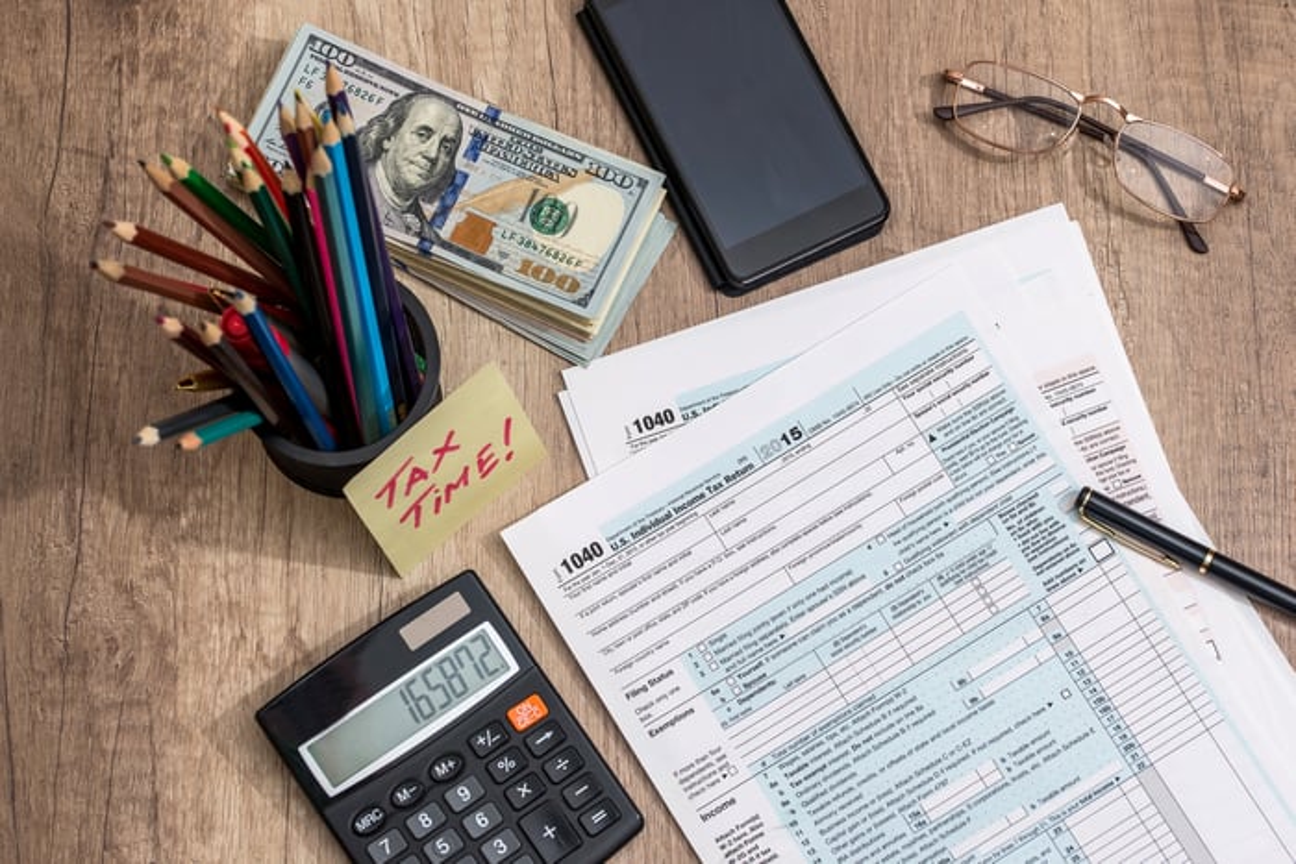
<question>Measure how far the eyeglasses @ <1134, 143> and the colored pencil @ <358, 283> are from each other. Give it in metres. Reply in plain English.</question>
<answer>A string stretched from the eyeglasses @ <1134, 143> to the colored pencil @ <358, 283> would measure 0.347 m.</answer>
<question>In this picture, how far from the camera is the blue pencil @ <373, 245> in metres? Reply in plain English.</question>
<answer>From where the picture was taken, the blue pencil @ <373, 245> is about 0.642 m away.</answer>
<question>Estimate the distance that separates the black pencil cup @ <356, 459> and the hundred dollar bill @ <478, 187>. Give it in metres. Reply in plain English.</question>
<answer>The distance separating the black pencil cup @ <356, 459> and the hundred dollar bill @ <478, 187> is roughly 0.134 m.</answer>
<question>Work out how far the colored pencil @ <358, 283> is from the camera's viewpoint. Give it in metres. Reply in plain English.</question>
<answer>Along the camera's viewing axis, the colored pencil @ <358, 283> is 0.647 m out.</answer>
